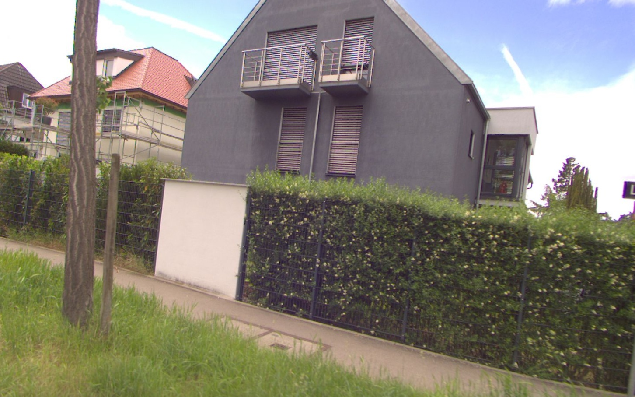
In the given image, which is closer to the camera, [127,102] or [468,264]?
[468,264]

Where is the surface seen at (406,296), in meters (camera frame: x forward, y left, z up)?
(5.63, -1.16, -1.23)

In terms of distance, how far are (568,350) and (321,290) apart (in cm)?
326

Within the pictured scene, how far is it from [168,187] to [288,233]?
8.71ft

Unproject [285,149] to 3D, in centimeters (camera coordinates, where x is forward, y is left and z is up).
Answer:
(1569, 116, 169)

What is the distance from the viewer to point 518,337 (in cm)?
526

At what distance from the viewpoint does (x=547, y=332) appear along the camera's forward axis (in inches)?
215

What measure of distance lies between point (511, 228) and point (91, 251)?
464cm

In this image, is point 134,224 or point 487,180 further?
point 487,180

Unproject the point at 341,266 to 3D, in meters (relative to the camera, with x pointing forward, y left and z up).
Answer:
(6.03, -0.33, -0.92)

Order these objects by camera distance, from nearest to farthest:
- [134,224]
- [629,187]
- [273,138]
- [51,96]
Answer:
[629,187] → [134,224] → [273,138] → [51,96]

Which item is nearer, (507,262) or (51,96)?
(507,262)

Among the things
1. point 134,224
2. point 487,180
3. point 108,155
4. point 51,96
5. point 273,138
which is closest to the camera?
point 134,224

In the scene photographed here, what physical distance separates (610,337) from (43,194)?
1092cm

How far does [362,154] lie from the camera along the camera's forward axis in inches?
556

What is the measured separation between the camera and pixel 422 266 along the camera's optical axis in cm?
561

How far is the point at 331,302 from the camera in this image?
20.1ft

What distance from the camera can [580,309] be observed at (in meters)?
5.32

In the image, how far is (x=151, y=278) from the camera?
7.40 m

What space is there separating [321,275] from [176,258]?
2832 millimetres

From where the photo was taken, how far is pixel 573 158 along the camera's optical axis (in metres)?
51.3

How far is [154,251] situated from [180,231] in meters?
0.90

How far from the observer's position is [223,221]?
6976mm
